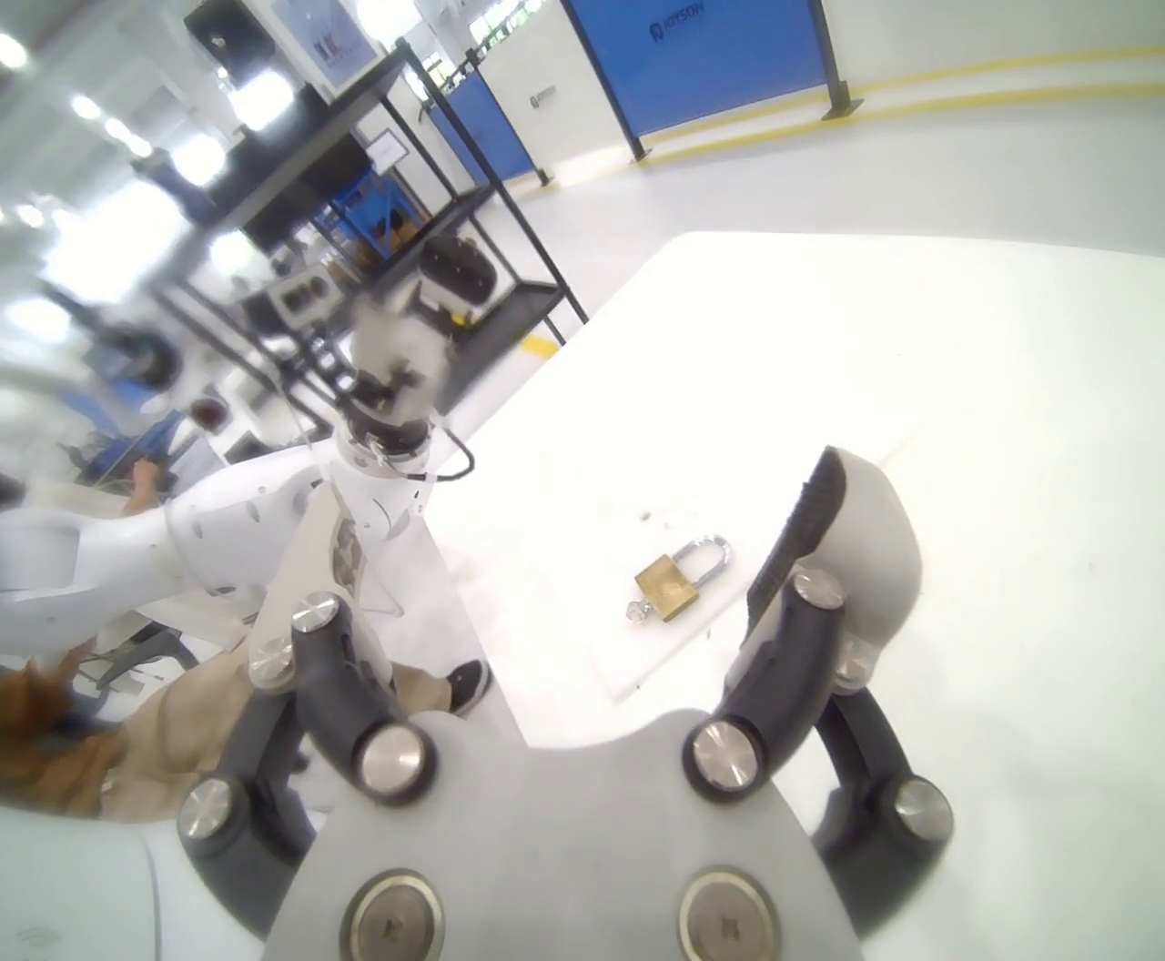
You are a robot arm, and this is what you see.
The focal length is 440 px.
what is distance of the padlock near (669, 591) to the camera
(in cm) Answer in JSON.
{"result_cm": 34.0}
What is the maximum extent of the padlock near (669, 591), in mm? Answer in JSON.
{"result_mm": 100}
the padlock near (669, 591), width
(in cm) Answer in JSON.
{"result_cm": 4.4}
